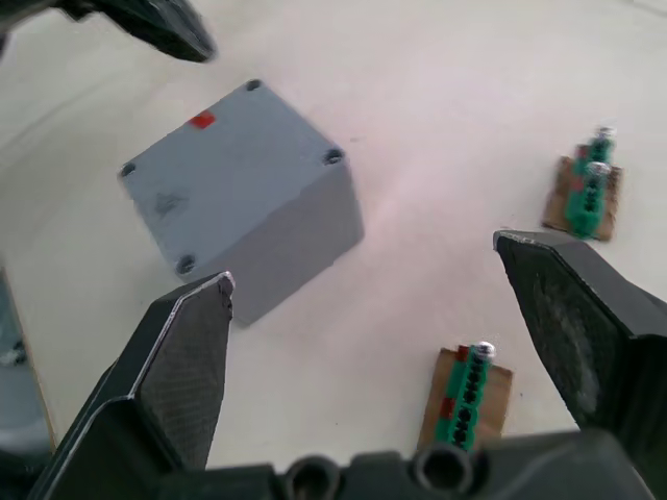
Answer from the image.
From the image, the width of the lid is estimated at 7.3 centimetres.
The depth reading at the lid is 15.6 centimetres.
